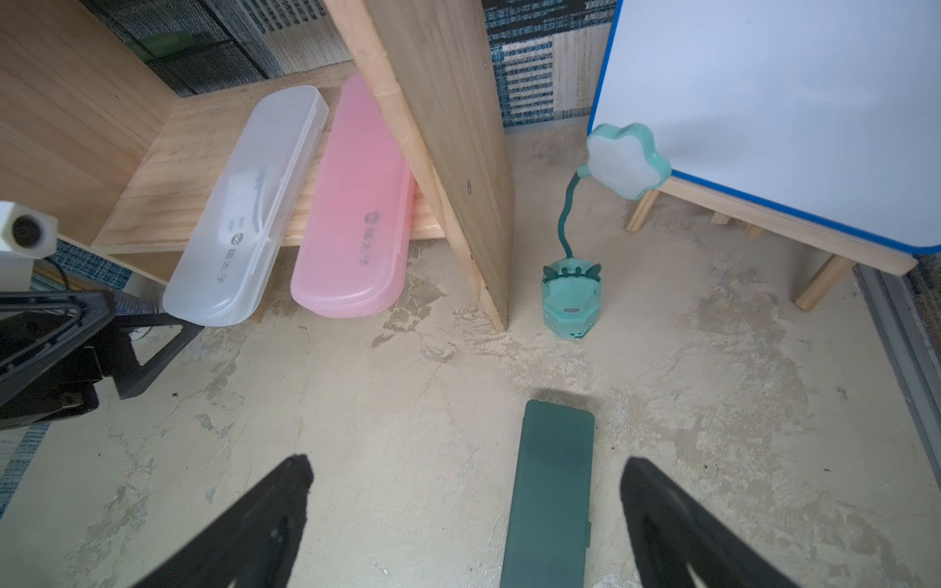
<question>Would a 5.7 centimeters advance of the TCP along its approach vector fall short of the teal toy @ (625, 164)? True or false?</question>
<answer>true</answer>
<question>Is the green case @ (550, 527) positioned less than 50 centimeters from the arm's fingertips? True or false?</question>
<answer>true</answer>
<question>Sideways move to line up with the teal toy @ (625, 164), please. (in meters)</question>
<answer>From here, 0.090 meters right.</answer>
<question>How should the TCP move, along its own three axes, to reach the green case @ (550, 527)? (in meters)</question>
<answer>It's 0.078 meters right, 0.230 meters down and 0.120 meters forward in the gripper's frame.</answer>
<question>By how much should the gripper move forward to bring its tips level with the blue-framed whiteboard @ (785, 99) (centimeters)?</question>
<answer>About 24.0 centimeters along the axis.</answer>
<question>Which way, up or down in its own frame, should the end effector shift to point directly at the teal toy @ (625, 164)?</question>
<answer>To aim directly at the teal toy @ (625, 164), the end effector must shift, in its own frame, up.</answer>
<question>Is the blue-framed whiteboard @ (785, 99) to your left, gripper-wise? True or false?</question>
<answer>false</answer>
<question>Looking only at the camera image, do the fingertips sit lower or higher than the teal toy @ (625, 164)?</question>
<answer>In the camera image, the fingertips appear lower than the teal toy @ (625, 164).</answer>
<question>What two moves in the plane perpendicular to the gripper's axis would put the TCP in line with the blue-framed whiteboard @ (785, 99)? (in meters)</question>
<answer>It's 0.255 meters right and 0.098 meters up.</answer>
